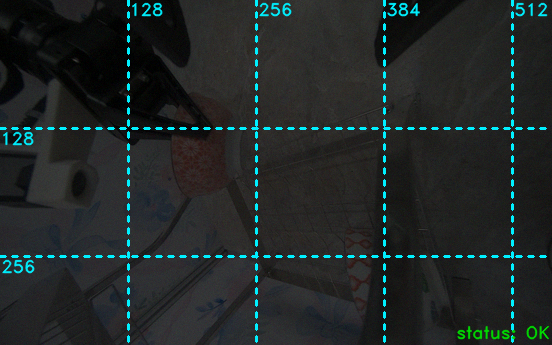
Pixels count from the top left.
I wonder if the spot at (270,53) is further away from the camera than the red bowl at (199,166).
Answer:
Yes
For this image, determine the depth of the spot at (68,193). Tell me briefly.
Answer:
It's about 14.2 centimeters away.
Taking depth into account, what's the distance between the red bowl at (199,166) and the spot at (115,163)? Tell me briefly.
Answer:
They're about 57.7 centimeters apart.
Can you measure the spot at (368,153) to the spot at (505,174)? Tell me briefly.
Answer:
Estimated: 14.7 centimeters.
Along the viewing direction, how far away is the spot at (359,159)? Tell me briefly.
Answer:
31.3 centimeters or so.
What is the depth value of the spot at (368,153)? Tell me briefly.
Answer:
Roughly 30.1 centimeters from the viewpoint.
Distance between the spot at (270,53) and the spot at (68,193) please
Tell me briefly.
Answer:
They're about 32.0 centimeters apart.
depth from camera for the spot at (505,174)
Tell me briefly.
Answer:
Roughly 21.9 centimeters.
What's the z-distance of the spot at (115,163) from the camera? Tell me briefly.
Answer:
The camera is 58.7 centimeters from the spot at (115,163).
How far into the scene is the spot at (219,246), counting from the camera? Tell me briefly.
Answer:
Close to 80.3 centimeters.
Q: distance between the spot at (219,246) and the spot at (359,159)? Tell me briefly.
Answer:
Roughly 69.6 centimeters in a straight line.
